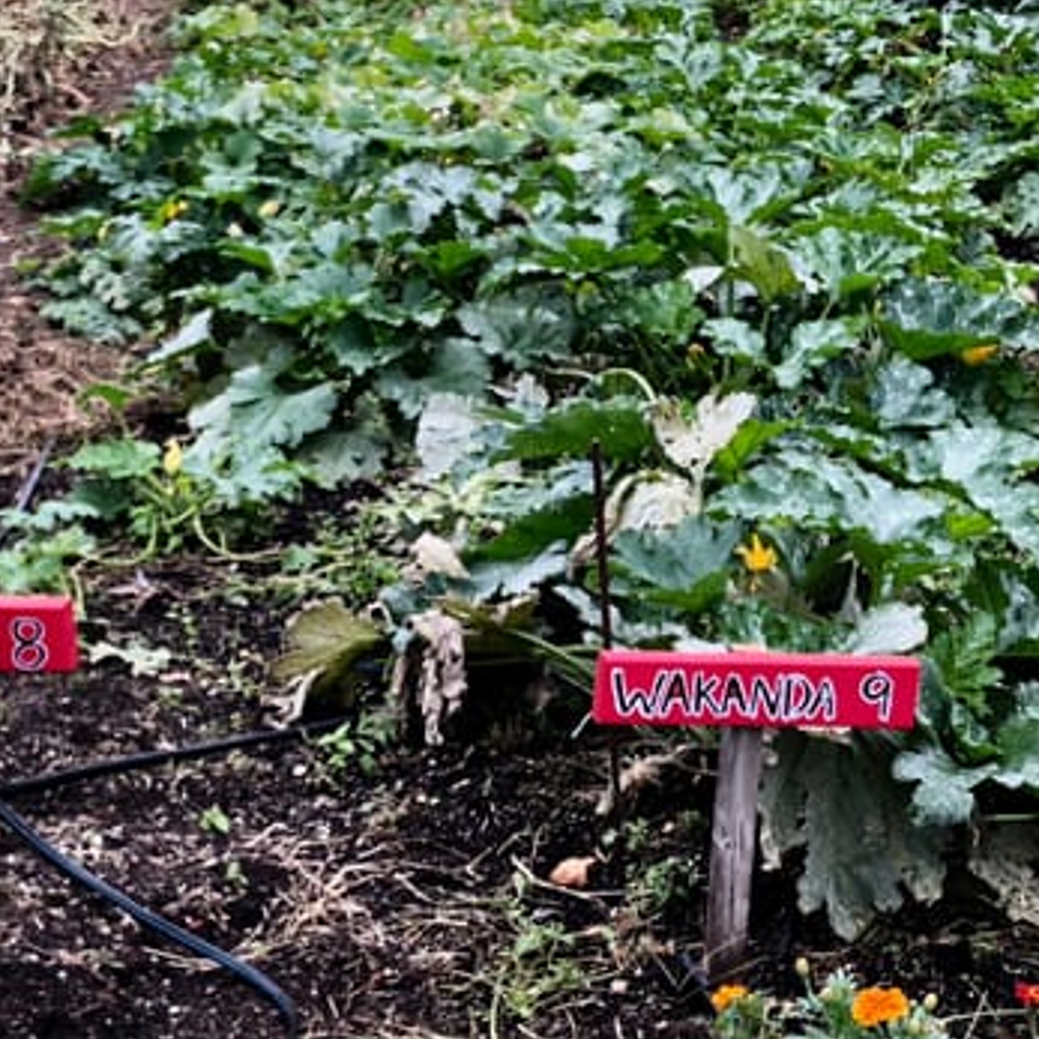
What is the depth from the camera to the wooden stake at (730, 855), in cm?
277.2
